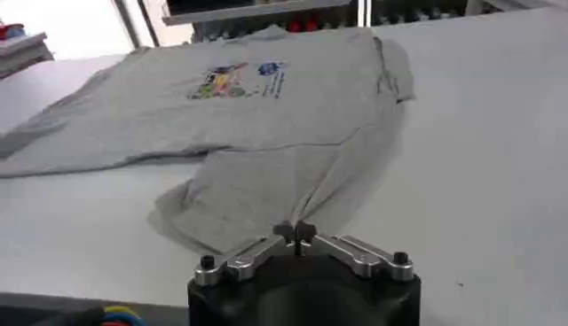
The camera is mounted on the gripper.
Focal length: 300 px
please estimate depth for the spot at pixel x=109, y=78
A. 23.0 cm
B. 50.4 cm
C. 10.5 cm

B. 50.4 cm

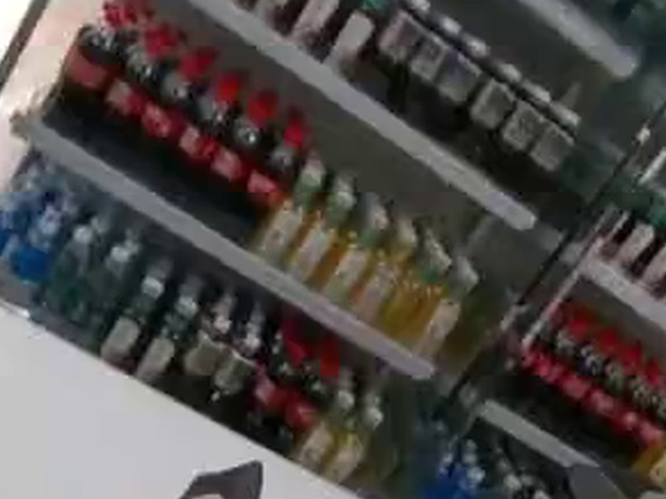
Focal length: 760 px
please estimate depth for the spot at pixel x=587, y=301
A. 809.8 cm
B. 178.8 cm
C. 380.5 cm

B. 178.8 cm

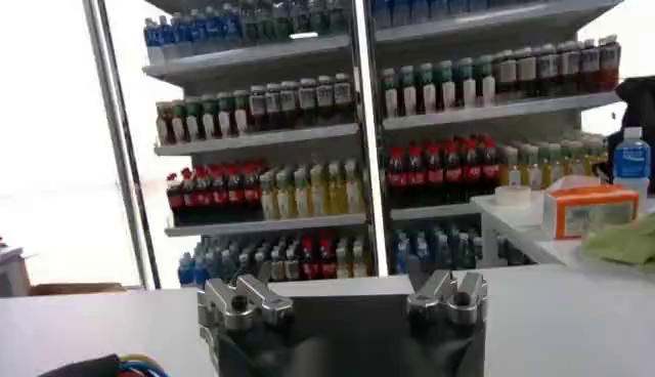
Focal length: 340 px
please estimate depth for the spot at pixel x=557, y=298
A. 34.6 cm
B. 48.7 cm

B. 48.7 cm

